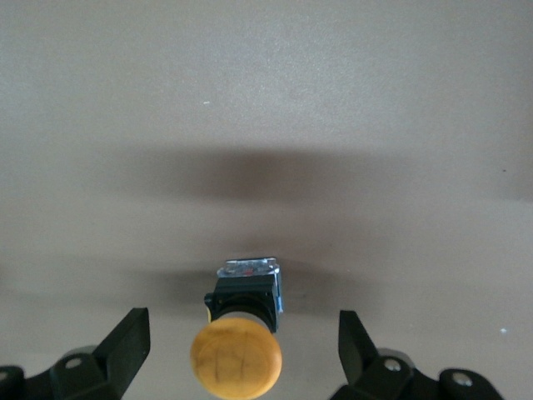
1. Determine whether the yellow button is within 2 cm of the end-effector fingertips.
No.
